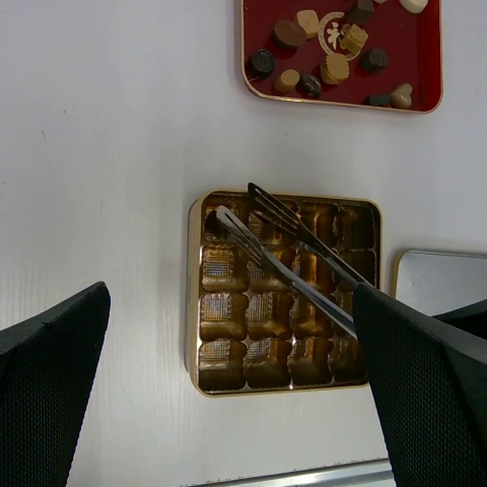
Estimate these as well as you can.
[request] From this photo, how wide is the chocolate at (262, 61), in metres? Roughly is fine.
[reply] 0.03 metres
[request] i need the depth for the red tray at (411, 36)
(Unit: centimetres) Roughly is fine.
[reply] 46 centimetres
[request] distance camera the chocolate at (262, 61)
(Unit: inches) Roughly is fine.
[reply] 16 inches
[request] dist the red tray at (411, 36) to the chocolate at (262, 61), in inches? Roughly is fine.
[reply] 8 inches
